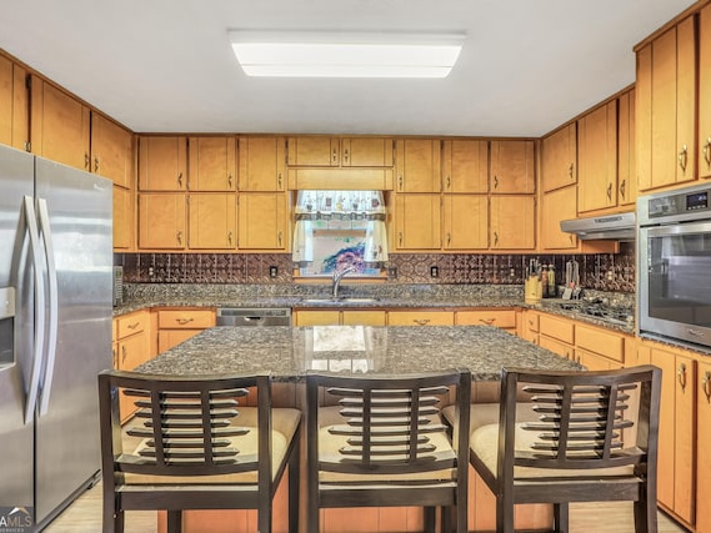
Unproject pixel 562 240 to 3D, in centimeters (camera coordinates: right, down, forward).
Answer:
(184, -23, 370)

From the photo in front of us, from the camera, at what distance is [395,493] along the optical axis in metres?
1.12

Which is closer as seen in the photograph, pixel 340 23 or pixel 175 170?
pixel 340 23

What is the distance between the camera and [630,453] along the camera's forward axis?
111cm

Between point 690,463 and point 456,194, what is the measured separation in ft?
8.97

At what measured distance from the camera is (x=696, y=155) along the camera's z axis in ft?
6.13

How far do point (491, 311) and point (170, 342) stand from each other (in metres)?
2.87

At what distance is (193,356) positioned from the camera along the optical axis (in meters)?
1.61

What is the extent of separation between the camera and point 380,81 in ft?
8.85

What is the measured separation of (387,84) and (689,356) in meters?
2.23

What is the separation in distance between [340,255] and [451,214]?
3.89 feet

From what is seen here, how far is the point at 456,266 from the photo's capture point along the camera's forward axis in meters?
4.34

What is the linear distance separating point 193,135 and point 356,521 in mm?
3533

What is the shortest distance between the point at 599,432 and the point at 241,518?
1.34 meters

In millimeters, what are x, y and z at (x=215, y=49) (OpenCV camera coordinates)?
(-770, -1195, 2282)

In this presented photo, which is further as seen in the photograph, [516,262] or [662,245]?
[516,262]

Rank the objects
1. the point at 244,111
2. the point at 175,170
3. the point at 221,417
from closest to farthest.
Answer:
the point at 221,417
the point at 244,111
the point at 175,170

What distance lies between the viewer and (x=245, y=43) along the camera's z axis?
214cm

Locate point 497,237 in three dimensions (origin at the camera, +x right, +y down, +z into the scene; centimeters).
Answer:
(139, -28, 406)

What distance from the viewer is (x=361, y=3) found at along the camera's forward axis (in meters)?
1.88

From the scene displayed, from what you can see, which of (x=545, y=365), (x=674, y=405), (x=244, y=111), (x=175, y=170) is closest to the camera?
(x=545, y=365)

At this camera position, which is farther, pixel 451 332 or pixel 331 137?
pixel 331 137

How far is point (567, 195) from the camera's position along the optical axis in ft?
11.8
